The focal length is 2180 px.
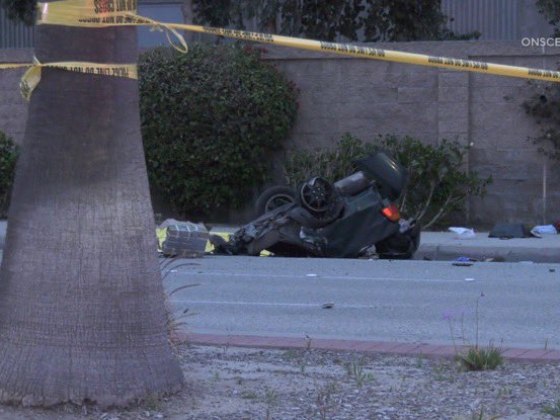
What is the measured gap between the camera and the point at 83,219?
1068cm

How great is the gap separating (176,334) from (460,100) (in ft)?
71.6

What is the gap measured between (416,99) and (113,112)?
25430 millimetres

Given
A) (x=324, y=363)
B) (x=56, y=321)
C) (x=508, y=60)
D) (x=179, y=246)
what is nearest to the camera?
(x=56, y=321)

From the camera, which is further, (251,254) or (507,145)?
(507,145)

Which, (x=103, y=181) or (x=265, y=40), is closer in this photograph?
(x=103, y=181)

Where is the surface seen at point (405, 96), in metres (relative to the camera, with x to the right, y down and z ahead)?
(2.09, -1.89, 36.24)

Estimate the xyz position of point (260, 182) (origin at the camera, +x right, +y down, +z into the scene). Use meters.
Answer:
(-0.33, -0.47, 37.28)

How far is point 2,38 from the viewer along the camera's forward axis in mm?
64852

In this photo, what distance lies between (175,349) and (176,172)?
22675 millimetres

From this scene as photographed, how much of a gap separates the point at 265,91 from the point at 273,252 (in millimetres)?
6902

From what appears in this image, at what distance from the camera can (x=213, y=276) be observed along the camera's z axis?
966 inches

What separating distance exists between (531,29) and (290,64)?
71.7 ft

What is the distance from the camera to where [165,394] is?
36.8ft

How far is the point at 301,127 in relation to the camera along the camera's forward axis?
37280mm

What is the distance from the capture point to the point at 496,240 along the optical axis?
32.0 meters

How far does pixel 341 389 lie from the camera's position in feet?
40.0

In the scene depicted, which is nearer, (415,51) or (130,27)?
(130,27)

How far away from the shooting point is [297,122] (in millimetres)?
37249

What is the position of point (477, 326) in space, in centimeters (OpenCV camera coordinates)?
(160, 94, 1765)

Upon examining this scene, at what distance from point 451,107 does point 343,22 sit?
981 centimetres

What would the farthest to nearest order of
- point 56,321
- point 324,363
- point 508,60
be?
1. point 508,60
2. point 324,363
3. point 56,321

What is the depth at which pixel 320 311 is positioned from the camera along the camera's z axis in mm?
19639
